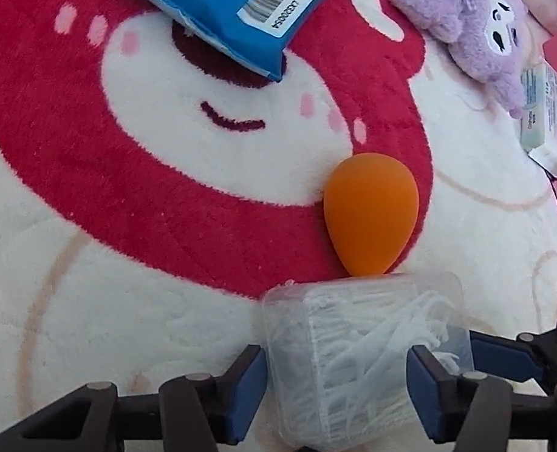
1. closest to cam between the point at (372, 59) and the small white printed packet at (549, 119)?
Pretty sure it's the point at (372, 59).
2. Estimate the distance between the camera and the point at (232, 48).
Maybe 15.9 cm.
3. Which one's further back, the point at (319, 245) or the point at (498, 179)?
It's the point at (498, 179).
4. Please tell me the depth of the point at (442, 401) as seen from the camera.
The camera is 9.3 cm from the point at (442, 401).
5. What depth would a depth sensor at the camera report for the point at (358, 293)?
About 13.8 cm from the camera.
6. Say the depth of the point at (402, 226).
Looks like 17.0 cm.
